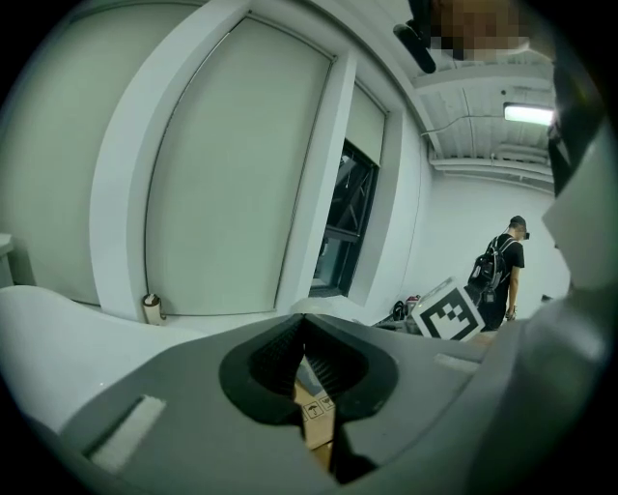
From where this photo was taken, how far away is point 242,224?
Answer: 29 inches
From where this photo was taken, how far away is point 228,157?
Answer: 24 inches
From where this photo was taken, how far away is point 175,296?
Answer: 24 inches
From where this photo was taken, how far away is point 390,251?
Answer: 54 inches
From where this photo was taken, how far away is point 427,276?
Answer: 81 inches
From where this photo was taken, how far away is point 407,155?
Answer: 48 inches
